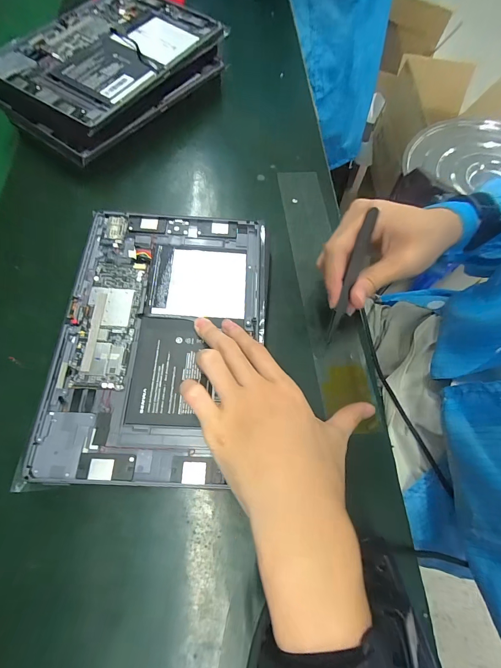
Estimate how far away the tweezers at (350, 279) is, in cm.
25.0
